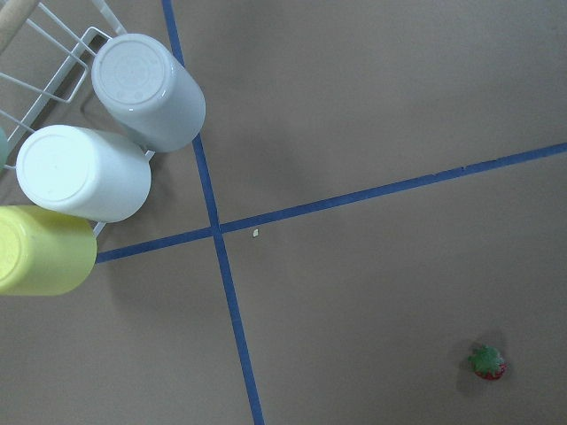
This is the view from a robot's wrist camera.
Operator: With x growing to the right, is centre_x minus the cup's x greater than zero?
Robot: Yes.
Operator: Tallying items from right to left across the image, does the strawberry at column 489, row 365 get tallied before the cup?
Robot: Yes.
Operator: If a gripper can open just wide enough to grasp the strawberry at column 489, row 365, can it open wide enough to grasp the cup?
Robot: No.
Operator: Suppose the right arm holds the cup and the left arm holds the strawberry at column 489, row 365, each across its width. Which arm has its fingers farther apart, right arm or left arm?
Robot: Right arm.
